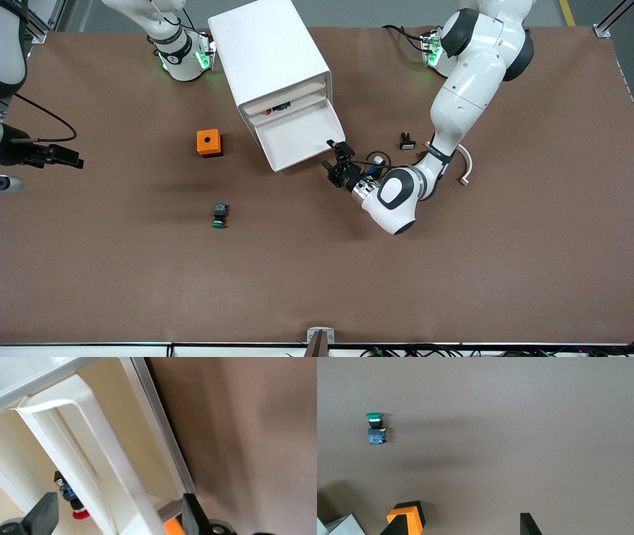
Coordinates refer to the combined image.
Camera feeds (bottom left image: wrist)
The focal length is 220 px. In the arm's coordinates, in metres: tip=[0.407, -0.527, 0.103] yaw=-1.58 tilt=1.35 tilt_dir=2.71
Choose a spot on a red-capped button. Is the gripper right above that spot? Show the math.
Red-capped button: at (80, 515)
Where the gripper would land: (235, 437)
Error right in the picture ≈ -0.030 m
Error up in the picture ≈ -0.198 m
Picture right, in the arm's axes = (cos(yaw), sin(yaw)) = (cos(-1.58), sin(-1.58)) = (-0.009, -1.000)
Picture up, in the arm's axes = (-sin(yaw), cos(yaw)) = (1.000, -0.009)
Move = error right × picture right + error up × picture up = -0.030 × (-0.009, -1.000) + (-0.198) × (1.000, -0.009) = (-0.198, 0.032) m
Goal = tip + move = (0.407, -0.527) + (-0.198, 0.032) = (0.209, -0.495) m
Length of the move = √((-0.198)² + 0.032²) = 0.201 m
Lined up (within 0.02 m)? 0.201 ≥ 0.02, so no
